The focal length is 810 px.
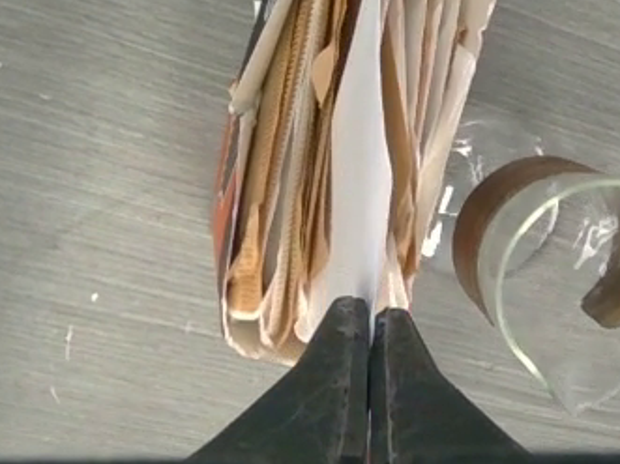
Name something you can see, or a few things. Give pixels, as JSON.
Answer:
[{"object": "glass server", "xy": [574, 275]}, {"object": "white coffee filter", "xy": [360, 163]}]

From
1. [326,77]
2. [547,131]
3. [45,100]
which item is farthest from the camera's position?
[547,131]

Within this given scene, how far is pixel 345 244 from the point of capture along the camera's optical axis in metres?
0.211

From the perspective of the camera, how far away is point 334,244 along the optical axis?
22.2 centimetres

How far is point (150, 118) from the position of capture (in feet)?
1.190

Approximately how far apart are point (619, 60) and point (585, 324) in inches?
5.12

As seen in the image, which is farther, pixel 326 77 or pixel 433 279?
pixel 433 279

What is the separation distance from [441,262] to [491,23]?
116 millimetres

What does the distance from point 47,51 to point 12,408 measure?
0.164m

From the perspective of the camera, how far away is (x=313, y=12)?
23.0 cm

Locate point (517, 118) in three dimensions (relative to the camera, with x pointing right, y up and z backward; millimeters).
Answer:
(100, 54, -380)

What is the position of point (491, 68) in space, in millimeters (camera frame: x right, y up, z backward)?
(86, 77, -373)

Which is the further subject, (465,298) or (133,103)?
(465,298)

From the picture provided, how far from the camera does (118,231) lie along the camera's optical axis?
373mm

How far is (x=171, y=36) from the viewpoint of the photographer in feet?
1.165

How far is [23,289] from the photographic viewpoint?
37.5 centimetres

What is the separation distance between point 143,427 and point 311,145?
0.704 ft

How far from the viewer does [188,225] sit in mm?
376
